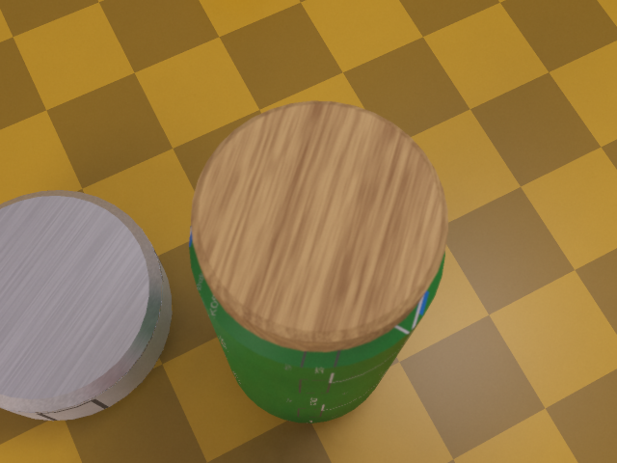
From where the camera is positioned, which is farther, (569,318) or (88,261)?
(569,318)

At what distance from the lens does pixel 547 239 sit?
339mm

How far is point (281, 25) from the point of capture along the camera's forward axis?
14.66 inches

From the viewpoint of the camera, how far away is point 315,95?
0.360m

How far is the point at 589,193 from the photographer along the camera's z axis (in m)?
0.347

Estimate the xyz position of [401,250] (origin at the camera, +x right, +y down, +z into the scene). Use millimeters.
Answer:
(21, 4, 180)

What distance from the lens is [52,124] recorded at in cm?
35.3

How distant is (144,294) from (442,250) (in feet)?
0.473

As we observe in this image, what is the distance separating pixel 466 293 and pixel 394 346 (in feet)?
0.456

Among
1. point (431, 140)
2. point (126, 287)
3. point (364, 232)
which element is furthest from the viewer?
point (431, 140)

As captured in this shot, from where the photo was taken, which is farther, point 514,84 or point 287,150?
point 514,84

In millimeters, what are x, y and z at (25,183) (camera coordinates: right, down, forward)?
(-122, -21, 343)

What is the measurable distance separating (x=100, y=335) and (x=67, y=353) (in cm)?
1.3

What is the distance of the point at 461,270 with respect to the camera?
33.4 centimetres

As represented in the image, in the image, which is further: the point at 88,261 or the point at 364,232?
the point at 88,261

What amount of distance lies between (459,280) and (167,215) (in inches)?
4.99

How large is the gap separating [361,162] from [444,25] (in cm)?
21.1

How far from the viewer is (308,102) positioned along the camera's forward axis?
7.60 inches

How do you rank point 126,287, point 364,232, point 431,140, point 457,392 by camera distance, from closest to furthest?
point 364,232 → point 126,287 → point 457,392 → point 431,140

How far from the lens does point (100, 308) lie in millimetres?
289

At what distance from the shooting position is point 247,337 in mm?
191

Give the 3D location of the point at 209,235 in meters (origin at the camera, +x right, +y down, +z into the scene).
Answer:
(-0.022, 0.001, 0.180)

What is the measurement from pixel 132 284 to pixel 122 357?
0.027 m
